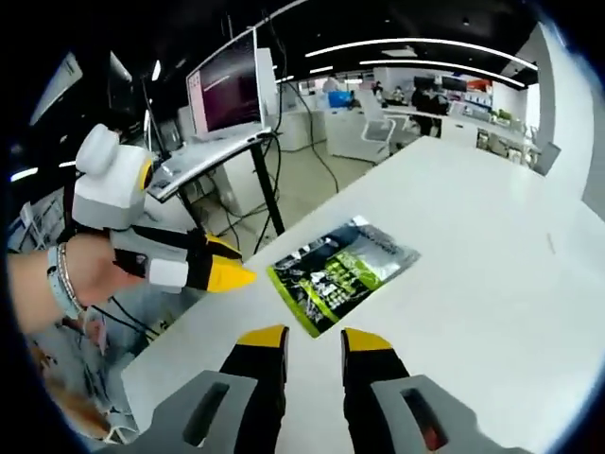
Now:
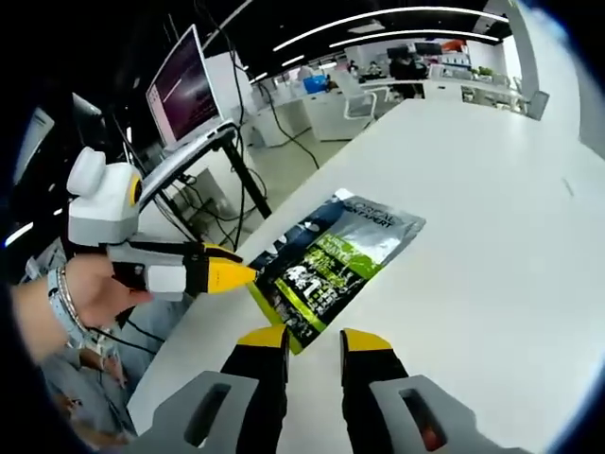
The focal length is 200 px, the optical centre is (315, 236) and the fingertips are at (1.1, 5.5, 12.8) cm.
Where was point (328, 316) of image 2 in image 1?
[341, 312]
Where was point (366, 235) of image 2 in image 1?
[375, 258]
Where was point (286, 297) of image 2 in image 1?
[308, 294]
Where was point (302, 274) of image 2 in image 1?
[322, 279]
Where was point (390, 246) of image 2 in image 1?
[392, 269]
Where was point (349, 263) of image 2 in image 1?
[359, 276]
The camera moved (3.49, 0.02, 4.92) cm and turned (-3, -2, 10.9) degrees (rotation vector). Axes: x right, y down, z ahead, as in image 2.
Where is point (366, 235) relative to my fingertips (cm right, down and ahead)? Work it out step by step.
In image 1: (375, 258)
Lens distortion: too large to triangulate
Depth by eye ≈ 18.1 cm
Right of the camera = (x - centre x) * depth / focal length = (366 - 315) * 18.1 / 200 = 4.6 cm
Down from the camera = (y - centre y) * depth / focal length = (235 - 236) * 18.1 / 200 = -0.1 cm
Offset = (right, down, depth) - fingertips = (4.6, -0.1, 18.1) - (1.1, 5.5, 12.8) = (3.5, -5.6, 5.3) cm
Between the fingers? no
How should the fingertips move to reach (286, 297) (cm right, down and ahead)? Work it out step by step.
In image 1: (308, 294)
Lens distortion: small
With the camera's turn undone = (308, 294) rotated by (3, 2, -10.9) degrees = (325, 282)
Shift in x = 325 - 286 = 39 px
Pixels from centre = 325 - 315 = 10 px
Depth = (focal length * move right - pixels from centre * move ahead) / shift = (200 * 3.49 - 10 * 4.92) / 39 = (698 - 49.2) / 39 = 648.8 / 39 = 16.6 cm
Right of the camera ≈ -2.5 cm
Down from the camera ≈ 5.2 cm
Offset = (right, down, depth) - fingertips = (-2.5, 5.2, 16.6) - (1.1, 5.5, 12.8) = (-3.6, -0.3, 3.8) cm
Between the fingers? no
